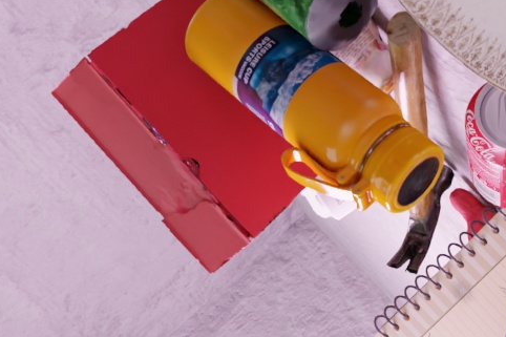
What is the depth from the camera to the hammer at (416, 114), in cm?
83.9
